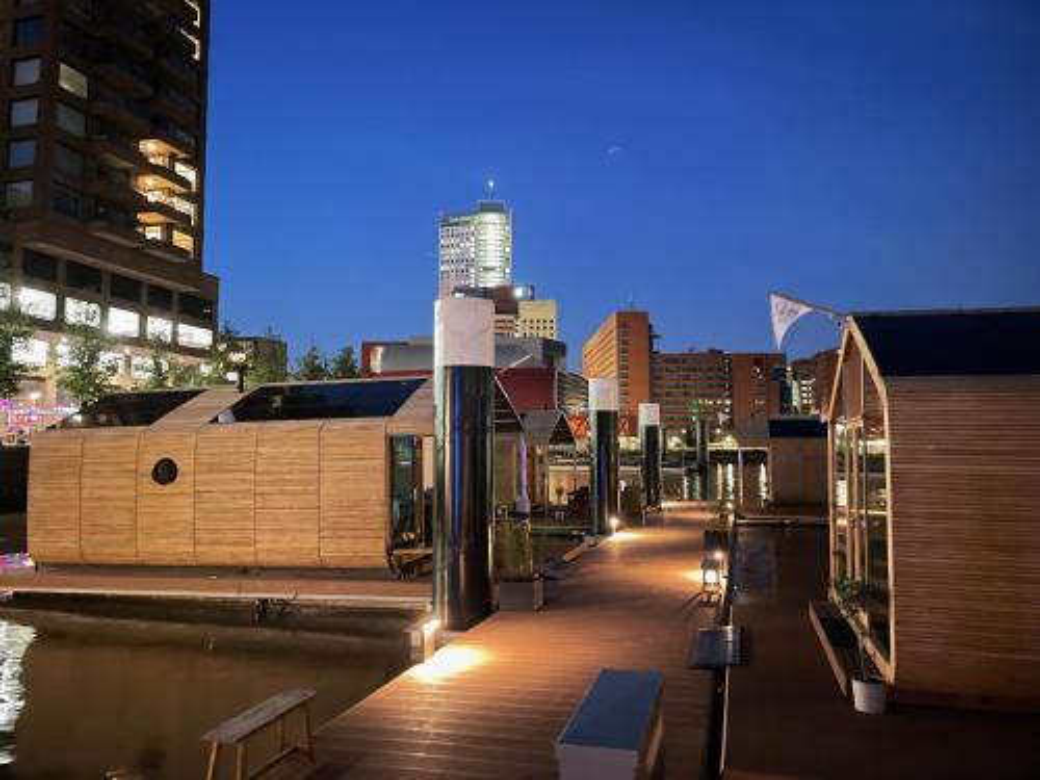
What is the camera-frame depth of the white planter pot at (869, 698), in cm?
578.5
